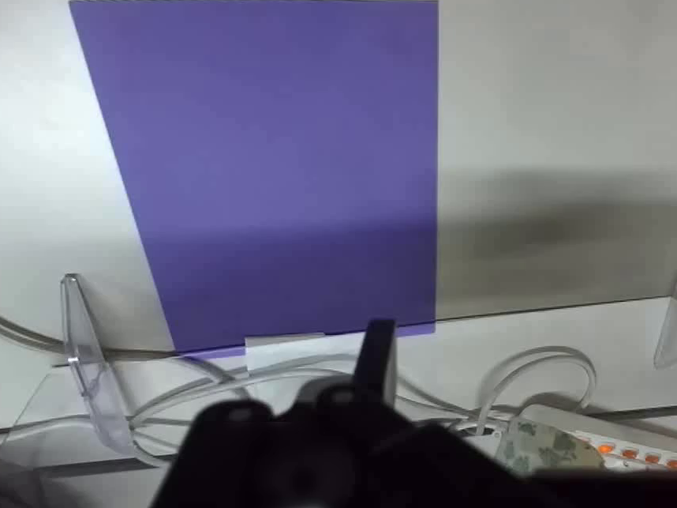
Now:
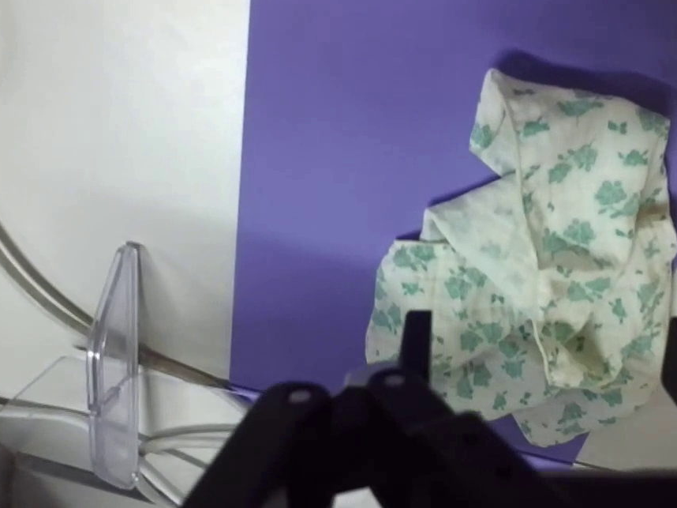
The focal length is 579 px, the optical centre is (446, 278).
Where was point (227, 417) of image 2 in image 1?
[185, 377]
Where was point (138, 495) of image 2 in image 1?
[139, 463]
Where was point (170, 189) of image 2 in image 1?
[83, 227]
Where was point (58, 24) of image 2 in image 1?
out of view
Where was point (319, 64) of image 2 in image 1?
[154, 113]
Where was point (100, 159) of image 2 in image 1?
[26, 223]
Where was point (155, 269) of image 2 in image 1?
[93, 288]
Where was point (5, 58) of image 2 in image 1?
out of view
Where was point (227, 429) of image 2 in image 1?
[188, 387]
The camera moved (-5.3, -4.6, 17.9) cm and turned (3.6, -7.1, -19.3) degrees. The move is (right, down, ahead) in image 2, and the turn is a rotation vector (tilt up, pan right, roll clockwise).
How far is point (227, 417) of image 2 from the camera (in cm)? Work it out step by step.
In image 1: (185, 377)
Lens distortion: small
With the camera's turn undone = (185, 377) rotated by (-3.6, 7.1, 19.3) degrees = (241, 332)
Shift in y = 332 - 417 = -85 px
Pixels from centre = 332 - 278 = 54 px
Depth = (focal length * move down - pixels from centre * move ahead) / shift = (579 * (-4.6) - 54 * 17.9) / (-85) = (-2663.4 - 966.6) / (-85) = -3630 / (-85) = 42.7 cm
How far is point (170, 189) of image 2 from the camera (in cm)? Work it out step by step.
In image 1: (83, 227)
Lens distortion: small
With the camera's turn undone = (83, 227) rotated by (-3.6, 7.1, 19.3) degrees = (206, 168)
Shift in x = 206 - 170 = 36 px
Pixels from centre = 206 - 446 = -240 px
Depth = (focal length * move right - pixels from centre * move ahead) / shift = (579 * (-5.3) - (-240) * 17.9) / 36 = (-3068.7 - (-4296)) / 36 = 1227.3 / 36 = 34.1 cm
